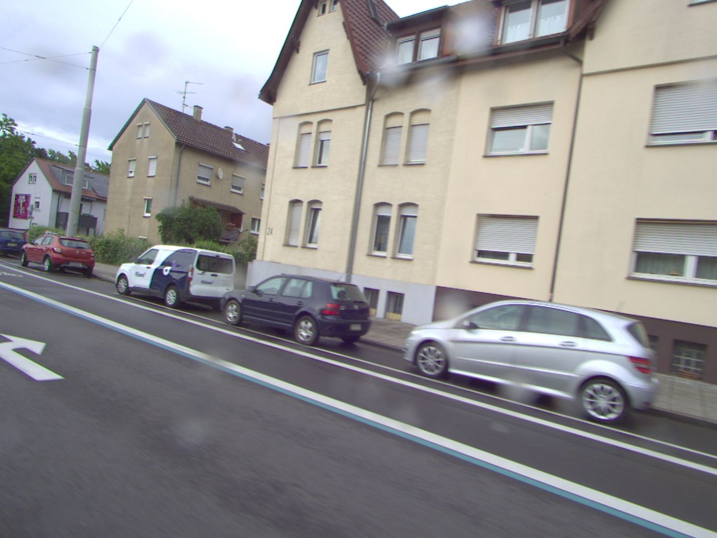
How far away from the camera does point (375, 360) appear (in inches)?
350

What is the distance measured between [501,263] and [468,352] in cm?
653

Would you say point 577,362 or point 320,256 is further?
point 320,256

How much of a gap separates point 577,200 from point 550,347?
6.48m

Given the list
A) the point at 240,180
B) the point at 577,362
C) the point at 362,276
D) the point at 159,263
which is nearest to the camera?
the point at 577,362

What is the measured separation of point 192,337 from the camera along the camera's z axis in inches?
339

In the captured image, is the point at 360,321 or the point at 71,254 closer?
the point at 360,321

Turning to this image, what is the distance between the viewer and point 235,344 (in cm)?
852

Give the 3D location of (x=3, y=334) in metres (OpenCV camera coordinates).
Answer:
(-5.32, 0.94, 6.79)

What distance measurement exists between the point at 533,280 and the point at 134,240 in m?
23.4

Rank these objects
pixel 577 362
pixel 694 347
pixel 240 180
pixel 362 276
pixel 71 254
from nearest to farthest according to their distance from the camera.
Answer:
1. pixel 577 362
2. pixel 694 347
3. pixel 362 276
4. pixel 71 254
5. pixel 240 180

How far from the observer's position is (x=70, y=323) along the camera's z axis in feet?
27.4

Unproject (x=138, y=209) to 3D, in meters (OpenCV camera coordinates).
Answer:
(-15.62, -4.04, 32.07)

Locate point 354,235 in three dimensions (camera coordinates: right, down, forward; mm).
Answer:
(-158, -1219, 16672)

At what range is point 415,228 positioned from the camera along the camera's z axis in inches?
625

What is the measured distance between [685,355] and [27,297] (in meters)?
16.0

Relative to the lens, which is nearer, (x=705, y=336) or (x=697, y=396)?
(x=697, y=396)

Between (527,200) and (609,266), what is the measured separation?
2885mm

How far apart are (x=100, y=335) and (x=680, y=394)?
10900 mm

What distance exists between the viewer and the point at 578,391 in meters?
6.43

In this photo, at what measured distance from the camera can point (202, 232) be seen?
2802cm

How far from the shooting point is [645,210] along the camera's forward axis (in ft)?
35.1

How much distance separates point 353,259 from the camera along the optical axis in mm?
16644
